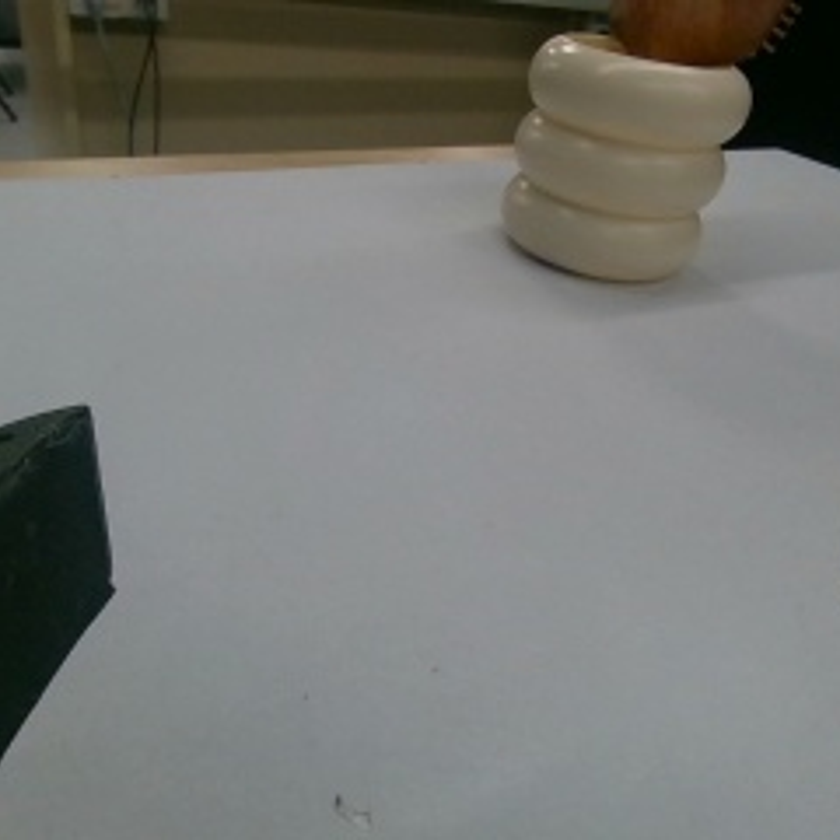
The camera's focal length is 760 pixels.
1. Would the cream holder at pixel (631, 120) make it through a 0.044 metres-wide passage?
no
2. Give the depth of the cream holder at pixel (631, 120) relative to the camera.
Depth: 33.3 centimetres.
